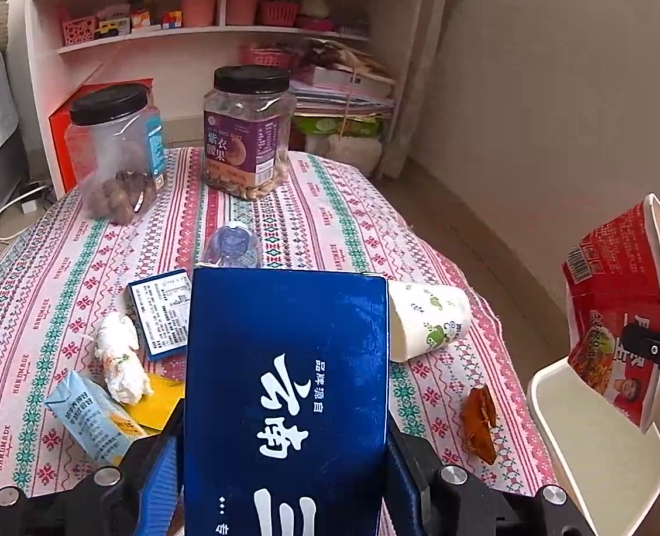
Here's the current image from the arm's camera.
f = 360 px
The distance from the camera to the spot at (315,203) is 48.0 cm.
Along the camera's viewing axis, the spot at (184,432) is 8.5 cm out.
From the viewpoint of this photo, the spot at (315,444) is 8.6 cm away.
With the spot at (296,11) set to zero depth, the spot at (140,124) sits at -59.5 cm.
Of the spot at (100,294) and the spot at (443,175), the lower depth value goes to the spot at (100,294).
